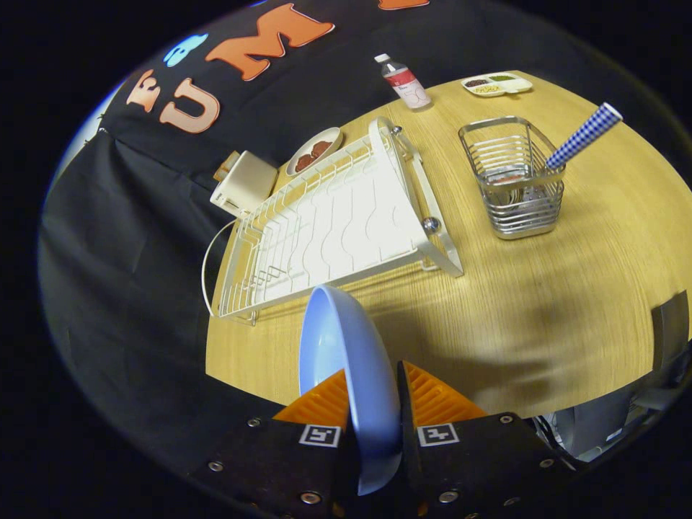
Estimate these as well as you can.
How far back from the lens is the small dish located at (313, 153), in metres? 0.556m.
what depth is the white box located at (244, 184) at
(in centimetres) 58.7cm.
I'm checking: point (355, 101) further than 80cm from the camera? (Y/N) N.
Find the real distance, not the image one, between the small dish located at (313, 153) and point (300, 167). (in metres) 0.055m.
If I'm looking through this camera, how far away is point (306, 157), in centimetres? 57.7cm.
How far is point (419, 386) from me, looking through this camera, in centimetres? 10.0cm.
